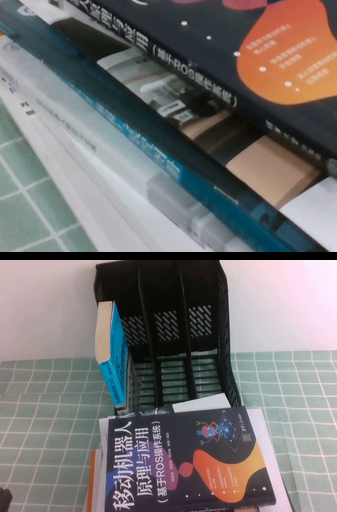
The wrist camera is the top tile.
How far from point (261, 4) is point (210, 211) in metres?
0.12

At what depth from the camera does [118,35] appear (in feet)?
1.11

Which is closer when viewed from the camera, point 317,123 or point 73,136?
point 317,123

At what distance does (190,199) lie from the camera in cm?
30.9

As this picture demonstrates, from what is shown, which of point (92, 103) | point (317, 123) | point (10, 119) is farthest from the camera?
point (10, 119)

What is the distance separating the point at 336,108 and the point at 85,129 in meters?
0.15

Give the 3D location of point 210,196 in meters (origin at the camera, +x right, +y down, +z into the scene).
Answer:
(0.020, 0.034, 0.283)

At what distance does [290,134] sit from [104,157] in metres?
0.13

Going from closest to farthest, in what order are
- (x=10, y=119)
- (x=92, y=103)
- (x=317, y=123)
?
1. (x=317, y=123)
2. (x=92, y=103)
3. (x=10, y=119)

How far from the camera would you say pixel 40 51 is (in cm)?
35.5

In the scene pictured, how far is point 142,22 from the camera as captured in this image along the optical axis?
321 millimetres

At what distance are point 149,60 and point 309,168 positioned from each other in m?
0.12

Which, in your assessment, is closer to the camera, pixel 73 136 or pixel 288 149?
pixel 288 149

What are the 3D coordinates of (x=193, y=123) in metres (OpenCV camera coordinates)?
(0.012, -0.001, 0.295)

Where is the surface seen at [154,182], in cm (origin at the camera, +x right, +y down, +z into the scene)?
(-0.8, 3.1, 32.2)

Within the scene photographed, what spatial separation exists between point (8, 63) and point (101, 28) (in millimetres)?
89

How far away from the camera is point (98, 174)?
35.9 cm

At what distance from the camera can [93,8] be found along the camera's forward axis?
13.60 inches

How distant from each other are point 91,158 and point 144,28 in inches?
3.72

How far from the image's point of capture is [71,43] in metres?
0.36

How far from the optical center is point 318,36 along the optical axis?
310mm

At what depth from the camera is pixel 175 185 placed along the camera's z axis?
31.6cm

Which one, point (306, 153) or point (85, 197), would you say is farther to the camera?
point (85, 197)
